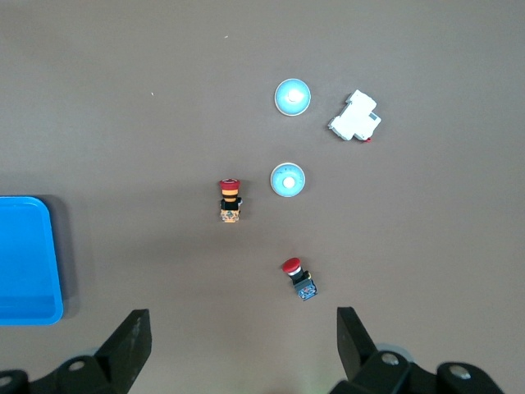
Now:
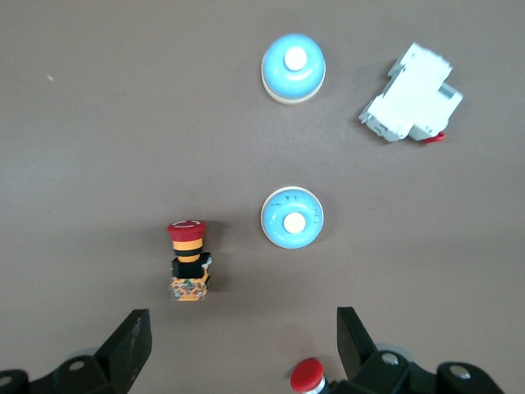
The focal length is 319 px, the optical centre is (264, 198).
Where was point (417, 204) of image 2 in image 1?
[357, 175]
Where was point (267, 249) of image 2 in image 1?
[273, 196]
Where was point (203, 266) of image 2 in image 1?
[238, 204]
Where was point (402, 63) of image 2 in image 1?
[350, 99]
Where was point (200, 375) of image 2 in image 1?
[232, 265]
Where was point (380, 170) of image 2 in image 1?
[338, 155]
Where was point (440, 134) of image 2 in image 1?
[369, 138]
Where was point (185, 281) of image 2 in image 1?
[228, 212]
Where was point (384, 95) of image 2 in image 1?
[340, 116]
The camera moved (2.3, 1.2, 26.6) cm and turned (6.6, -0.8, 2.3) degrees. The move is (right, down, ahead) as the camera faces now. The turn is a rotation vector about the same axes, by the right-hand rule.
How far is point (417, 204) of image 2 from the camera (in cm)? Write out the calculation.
In image 1: (357, 175)
Lens distortion: small
Without the rotation = (357, 175) rotated by (-6.6, 0.8, -2.3) degrees = (361, 208)
Disparity in x = 361 − 417 = -56 px
Pixels from centre = 361 − 264 = 97 px
Depth = (focal length × move right − pixels from centre × move ahead) ÷ disparity = (319 × 2.3 − 97 × 26.6) ÷ (-56) = (733.7 − 2580.2) ÷ (-56) = -1846.5 ÷ (-56) = 33.0 cm
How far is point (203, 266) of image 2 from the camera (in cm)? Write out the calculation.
In image 1: (238, 204)
Lens distortion: small
Without the rotation = (238, 204) rotated by (-6.6, 0.8, -2.3) degrees = (243, 242)
Disparity in x = 243 − 203 = 40 px
Pixels from centre = 243 − 264 = -21 px
Depth = (focal length × move right − pixels from centre × move ahead) ÷ disparity = (319 × 2.3 − (-21) × 26.6) ÷ 40 = (733.7 − (-558.6)) ÷ 40 = 1292.3 ÷ 40 = 32.3 cm
